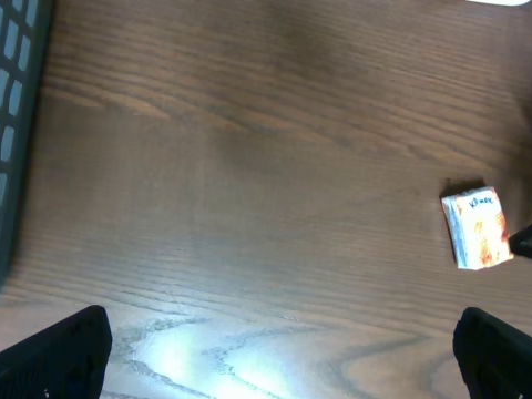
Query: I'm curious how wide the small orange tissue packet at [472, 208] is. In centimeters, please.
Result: 5.2 centimeters
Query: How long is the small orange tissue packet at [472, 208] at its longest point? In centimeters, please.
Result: 7.4 centimeters
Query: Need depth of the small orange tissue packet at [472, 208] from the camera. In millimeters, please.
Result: 345 millimeters
